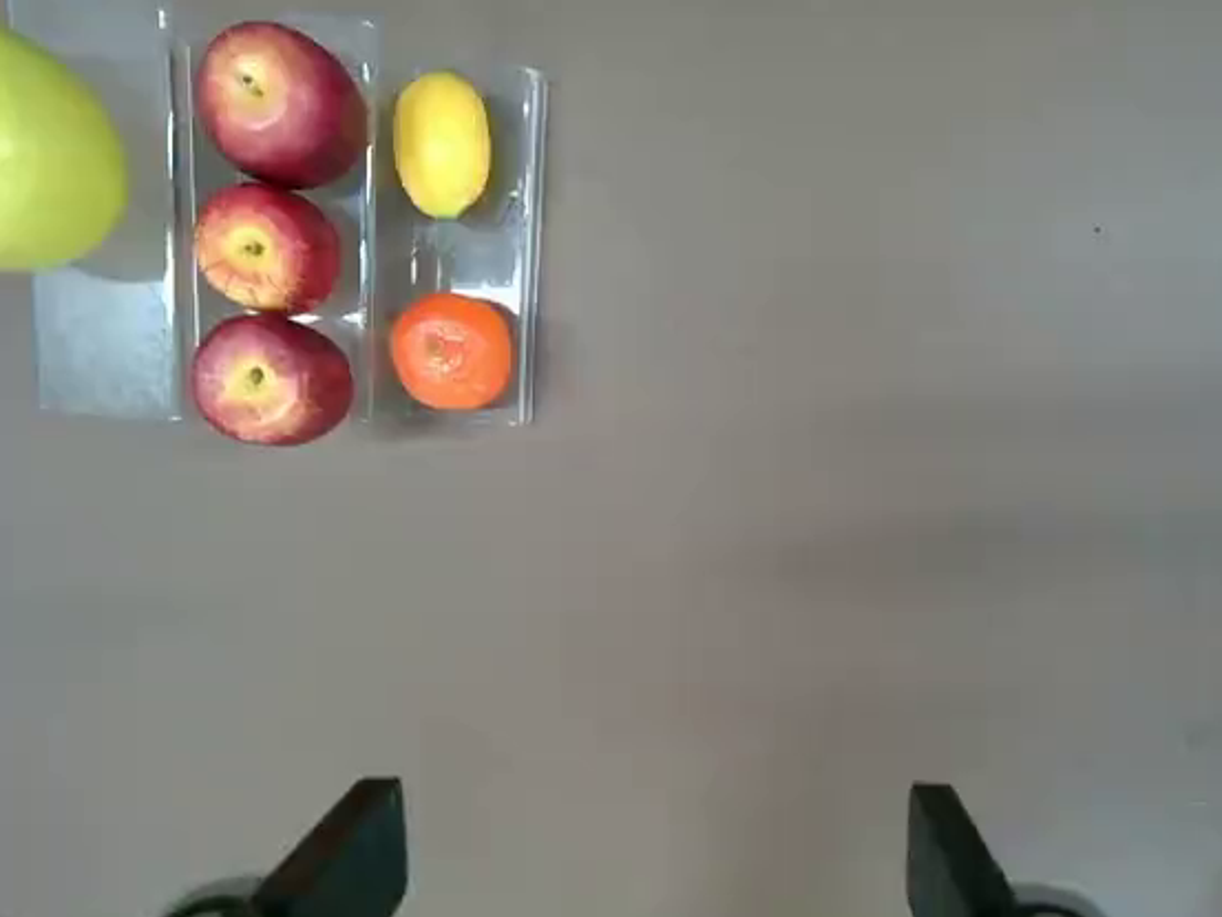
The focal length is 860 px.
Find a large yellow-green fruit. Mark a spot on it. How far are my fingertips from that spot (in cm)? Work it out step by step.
Where the fingertips would meet: pixel (661, 796), depth ≈ 15.6 cm
Large yellow-green fruit: pixel (62, 164), depth ≈ 39.5 cm
Forward = object depth - fingertip depth = 39.5 - 15.6 = 23.9 cm
Right of the fingertips ≈ -29.1 cm
Down from the fingertips ≈ -21.5 cm
Total distance = √(forward² + right² + down²) = √(23.9² + (-29.1)² + (-21.5)²) = 43.4 cm
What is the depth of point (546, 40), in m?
0.559
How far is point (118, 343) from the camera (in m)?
0.474
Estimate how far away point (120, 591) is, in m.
0.634
